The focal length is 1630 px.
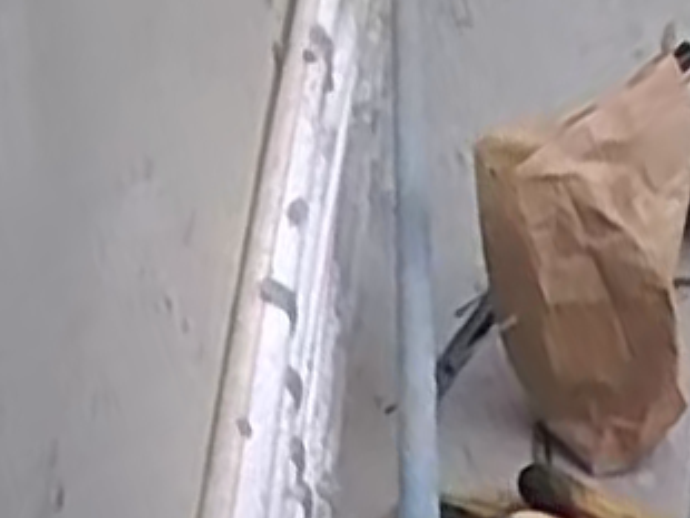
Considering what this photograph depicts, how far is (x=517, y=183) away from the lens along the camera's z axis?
884 millimetres

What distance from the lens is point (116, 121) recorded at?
1.560 feet

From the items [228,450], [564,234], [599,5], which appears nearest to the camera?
[228,450]

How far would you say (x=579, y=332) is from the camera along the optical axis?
0.950 meters

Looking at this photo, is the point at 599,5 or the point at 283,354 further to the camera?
the point at 599,5

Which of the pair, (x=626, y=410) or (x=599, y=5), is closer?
(x=626, y=410)

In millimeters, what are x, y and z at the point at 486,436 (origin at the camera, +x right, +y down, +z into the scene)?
(92, 116, 1062)

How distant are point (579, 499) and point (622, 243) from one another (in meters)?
0.159

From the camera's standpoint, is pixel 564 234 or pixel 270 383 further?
pixel 564 234

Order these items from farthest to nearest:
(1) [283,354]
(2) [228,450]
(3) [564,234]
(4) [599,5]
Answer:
(4) [599,5], (3) [564,234], (1) [283,354], (2) [228,450]

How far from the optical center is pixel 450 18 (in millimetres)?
1515

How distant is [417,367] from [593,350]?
0.137 meters

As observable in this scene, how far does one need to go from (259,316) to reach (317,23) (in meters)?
0.313

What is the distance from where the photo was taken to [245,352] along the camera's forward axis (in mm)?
693

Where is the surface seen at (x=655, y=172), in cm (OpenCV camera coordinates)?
(17.8, -5.0, 92.9)

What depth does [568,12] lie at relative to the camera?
1494 millimetres

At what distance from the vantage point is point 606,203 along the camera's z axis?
0.908m

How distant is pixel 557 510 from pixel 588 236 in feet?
0.520

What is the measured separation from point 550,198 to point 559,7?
644 millimetres

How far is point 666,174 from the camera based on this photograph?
0.933 m

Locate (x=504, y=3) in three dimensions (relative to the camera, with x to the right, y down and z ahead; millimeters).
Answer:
(148, -238, 1516)

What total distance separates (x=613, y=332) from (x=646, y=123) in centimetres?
12.3

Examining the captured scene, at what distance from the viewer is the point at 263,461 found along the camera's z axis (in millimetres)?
648
